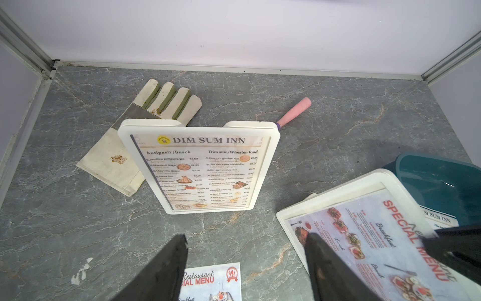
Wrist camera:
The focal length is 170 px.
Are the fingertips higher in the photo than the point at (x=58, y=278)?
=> Yes.
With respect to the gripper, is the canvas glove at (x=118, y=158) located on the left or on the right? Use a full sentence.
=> The side of the gripper that the canvas glove at (x=118, y=158) is on is the left.
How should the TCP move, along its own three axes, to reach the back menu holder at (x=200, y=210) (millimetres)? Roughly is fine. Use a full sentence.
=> Measured from the fingertips in the gripper frame, the back menu holder at (x=200, y=210) lies 83 mm left, 164 mm down and 181 mm forward.
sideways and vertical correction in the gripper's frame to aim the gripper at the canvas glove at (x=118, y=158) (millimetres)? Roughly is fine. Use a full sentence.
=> The alignment correction needed for the canvas glove at (x=118, y=158) in the gripper's frame is 259 mm left and 90 mm down.
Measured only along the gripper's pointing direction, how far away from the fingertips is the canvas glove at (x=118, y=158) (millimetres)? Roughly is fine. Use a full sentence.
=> In the pointing direction, the distance still to close between the jaws and the canvas glove at (x=118, y=158) is 243 mm.
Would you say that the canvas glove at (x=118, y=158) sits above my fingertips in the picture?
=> Yes.
